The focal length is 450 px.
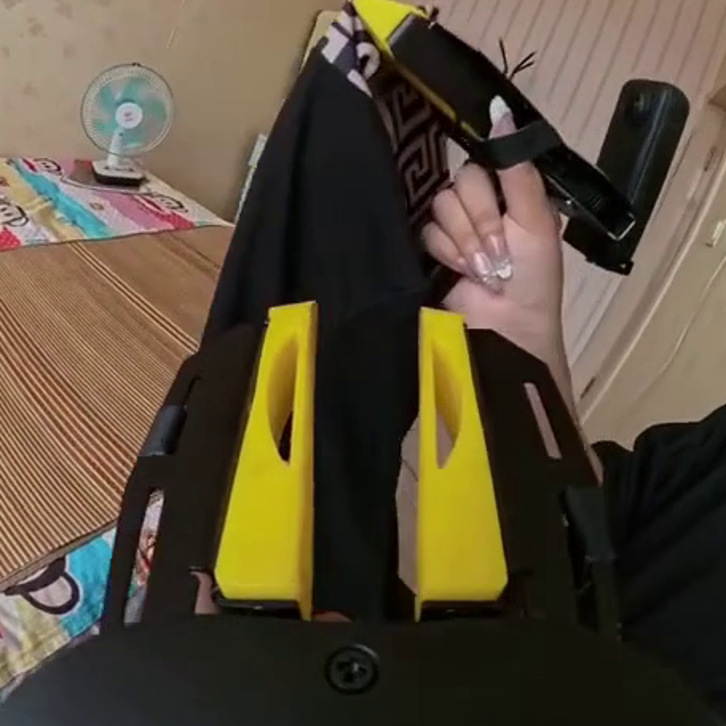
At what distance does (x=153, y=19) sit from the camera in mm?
1442

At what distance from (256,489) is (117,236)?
1.347 metres

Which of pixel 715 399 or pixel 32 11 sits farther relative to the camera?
pixel 32 11

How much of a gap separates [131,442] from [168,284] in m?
0.549

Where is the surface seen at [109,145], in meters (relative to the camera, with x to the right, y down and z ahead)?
(-0.984, -0.808, 1.444)

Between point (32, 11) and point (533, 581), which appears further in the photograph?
point (32, 11)

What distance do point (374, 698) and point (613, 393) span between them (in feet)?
5.623

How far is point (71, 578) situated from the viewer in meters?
0.427

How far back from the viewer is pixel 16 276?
82.2 centimetres

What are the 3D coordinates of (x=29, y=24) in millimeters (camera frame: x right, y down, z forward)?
(-1207, -1158, 1040)

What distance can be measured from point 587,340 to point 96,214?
8.207 ft

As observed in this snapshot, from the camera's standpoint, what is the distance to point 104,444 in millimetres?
611

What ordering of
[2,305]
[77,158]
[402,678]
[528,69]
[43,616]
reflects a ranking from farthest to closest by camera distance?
[528,69], [77,158], [2,305], [43,616], [402,678]

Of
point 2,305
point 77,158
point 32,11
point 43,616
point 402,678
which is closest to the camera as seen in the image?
point 402,678

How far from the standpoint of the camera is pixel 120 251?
1107 mm

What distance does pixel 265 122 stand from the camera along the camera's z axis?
2.356 metres

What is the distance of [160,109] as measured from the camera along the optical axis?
1430 mm

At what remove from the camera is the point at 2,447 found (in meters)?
0.511

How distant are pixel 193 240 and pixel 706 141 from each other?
2.561 meters

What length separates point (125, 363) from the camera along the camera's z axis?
30.55 inches

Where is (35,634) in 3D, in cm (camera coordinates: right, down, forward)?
(-34.6, 29.8, 36.2)

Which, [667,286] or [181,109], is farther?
[181,109]

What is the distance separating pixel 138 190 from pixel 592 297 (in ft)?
7.728
